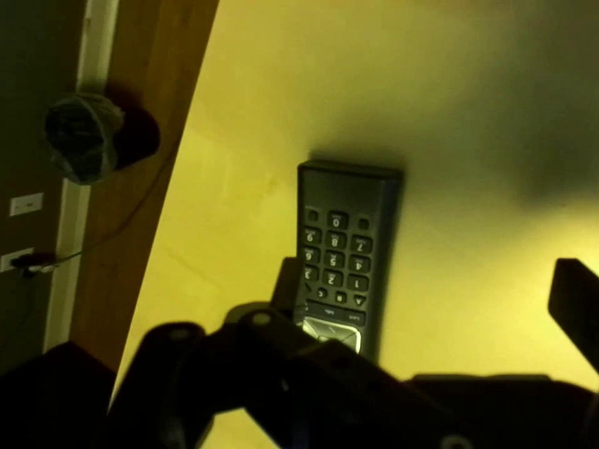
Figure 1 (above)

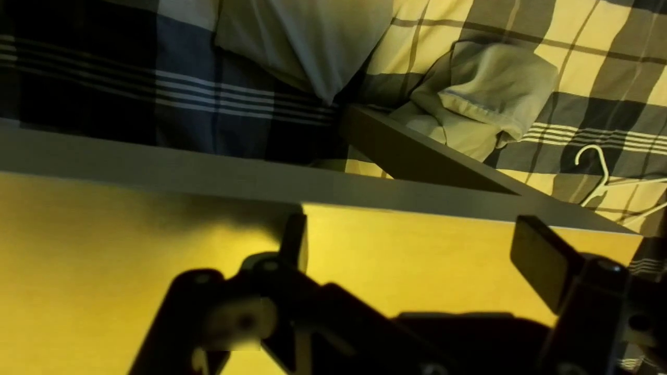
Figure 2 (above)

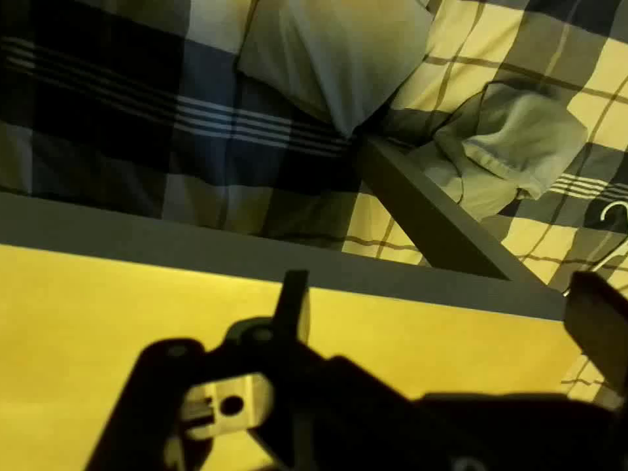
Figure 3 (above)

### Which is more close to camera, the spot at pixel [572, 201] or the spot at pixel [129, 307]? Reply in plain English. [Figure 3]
The spot at pixel [129, 307] is closer.

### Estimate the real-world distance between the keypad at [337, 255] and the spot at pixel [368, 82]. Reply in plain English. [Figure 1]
8.7 cm

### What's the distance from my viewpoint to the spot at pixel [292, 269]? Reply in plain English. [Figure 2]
Depth: 11.5 cm.

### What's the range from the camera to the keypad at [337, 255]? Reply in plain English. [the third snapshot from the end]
Roughly 22.8 cm.

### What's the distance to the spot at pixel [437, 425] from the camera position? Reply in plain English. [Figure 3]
Roughly 7.6 cm from the viewpoint.

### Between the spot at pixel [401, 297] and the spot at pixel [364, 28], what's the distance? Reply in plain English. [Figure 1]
Looks like 13.7 cm.

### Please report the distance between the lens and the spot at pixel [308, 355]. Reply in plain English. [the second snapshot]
Somewhere near 9.9 cm.

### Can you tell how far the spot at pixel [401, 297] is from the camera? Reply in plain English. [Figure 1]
Maybe 24.3 cm.

